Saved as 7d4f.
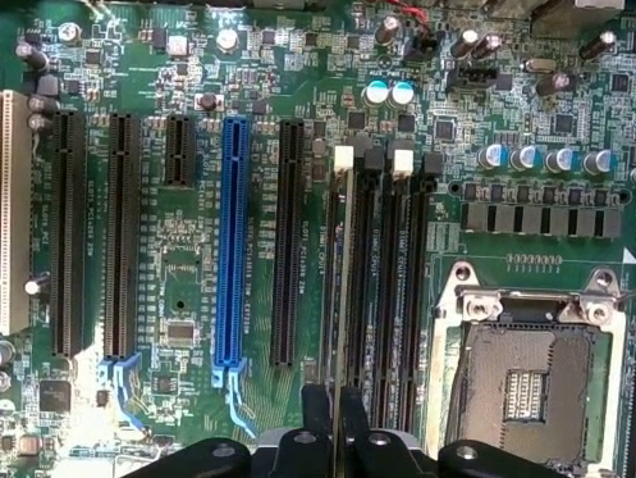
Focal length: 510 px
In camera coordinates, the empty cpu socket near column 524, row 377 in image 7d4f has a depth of 7.8 in.
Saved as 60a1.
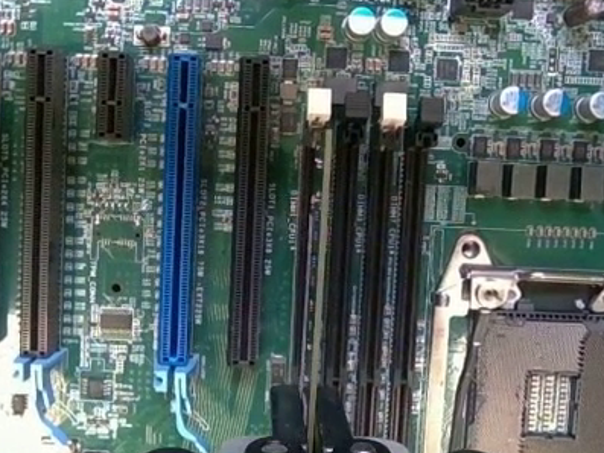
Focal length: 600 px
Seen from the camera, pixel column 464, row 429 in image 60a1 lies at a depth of 7.4 in.
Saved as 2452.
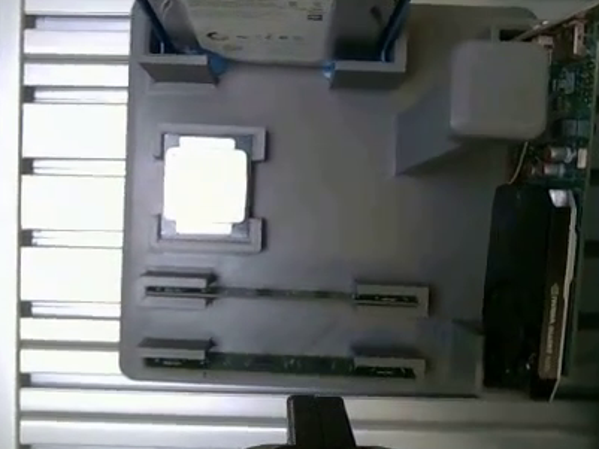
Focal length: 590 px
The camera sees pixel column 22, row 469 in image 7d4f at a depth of 7.4 in.
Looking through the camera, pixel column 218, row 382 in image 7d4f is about 7.0 in away.
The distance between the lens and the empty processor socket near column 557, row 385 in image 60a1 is 7.5 in.
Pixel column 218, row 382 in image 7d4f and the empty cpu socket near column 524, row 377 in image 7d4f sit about 4.6 in from each other.
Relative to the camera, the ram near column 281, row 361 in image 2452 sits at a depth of 12.3 in.
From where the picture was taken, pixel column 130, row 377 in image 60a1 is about 7.2 in away.
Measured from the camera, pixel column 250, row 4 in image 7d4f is 7.4 in away.
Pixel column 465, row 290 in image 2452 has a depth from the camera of 12.4 in.
